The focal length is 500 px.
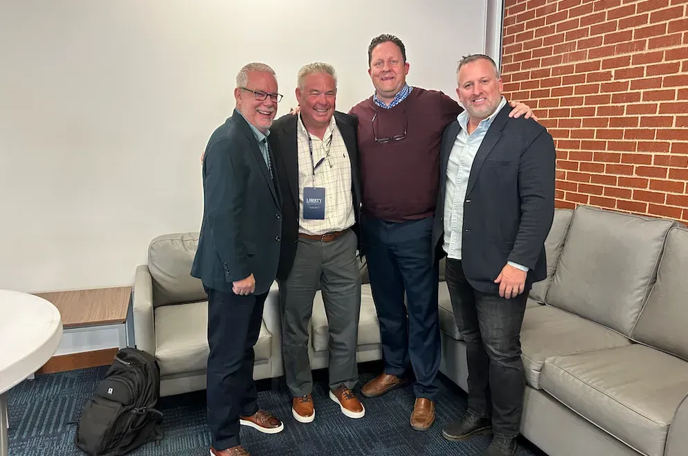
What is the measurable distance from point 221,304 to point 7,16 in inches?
81.5

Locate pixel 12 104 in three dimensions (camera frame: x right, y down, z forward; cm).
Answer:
(-184, -69, 276)

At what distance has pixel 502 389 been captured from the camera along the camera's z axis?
82.5 inches

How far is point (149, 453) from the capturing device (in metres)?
2.25

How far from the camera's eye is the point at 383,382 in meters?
2.70

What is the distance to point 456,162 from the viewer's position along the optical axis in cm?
211

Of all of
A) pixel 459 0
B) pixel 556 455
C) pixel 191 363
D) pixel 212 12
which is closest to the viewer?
pixel 556 455

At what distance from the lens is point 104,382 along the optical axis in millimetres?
2314

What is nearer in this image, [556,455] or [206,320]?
[556,455]

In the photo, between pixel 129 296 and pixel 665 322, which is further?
pixel 129 296

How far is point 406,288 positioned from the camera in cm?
245

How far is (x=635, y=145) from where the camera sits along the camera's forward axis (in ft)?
8.74

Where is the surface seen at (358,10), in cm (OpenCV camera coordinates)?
(10, -145, 331)

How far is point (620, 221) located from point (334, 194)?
4.74 feet

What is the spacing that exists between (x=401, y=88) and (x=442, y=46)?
4.73 feet

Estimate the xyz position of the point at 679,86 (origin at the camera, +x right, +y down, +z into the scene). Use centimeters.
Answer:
(164, -69, 242)

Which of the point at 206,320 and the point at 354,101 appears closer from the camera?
the point at 206,320

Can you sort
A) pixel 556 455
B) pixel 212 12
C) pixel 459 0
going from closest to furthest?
pixel 556 455
pixel 212 12
pixel 459 0

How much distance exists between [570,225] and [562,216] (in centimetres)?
8

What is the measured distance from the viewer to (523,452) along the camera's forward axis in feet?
7.34

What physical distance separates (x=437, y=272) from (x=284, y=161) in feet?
2.98

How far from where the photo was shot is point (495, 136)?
195 centimetres

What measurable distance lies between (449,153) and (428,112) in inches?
11.1
